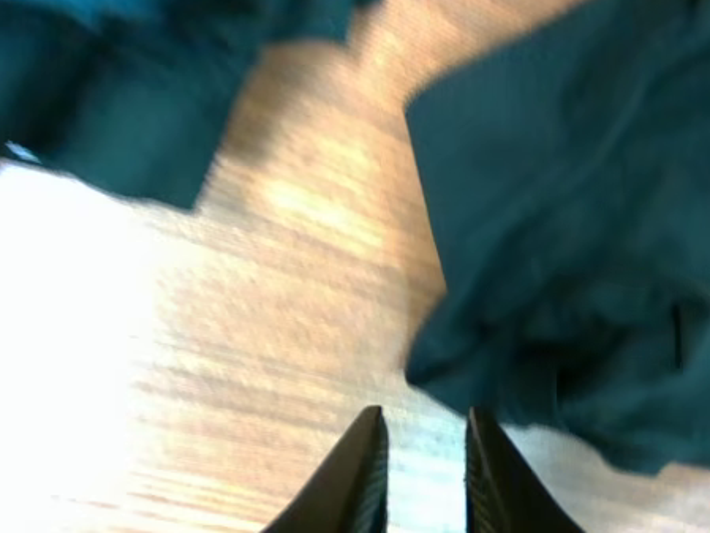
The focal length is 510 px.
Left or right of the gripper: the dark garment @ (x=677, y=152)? right
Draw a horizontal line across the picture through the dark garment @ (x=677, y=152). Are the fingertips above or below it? below
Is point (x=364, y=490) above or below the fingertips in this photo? below
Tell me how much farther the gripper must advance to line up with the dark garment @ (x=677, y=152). 15.7 centimeters
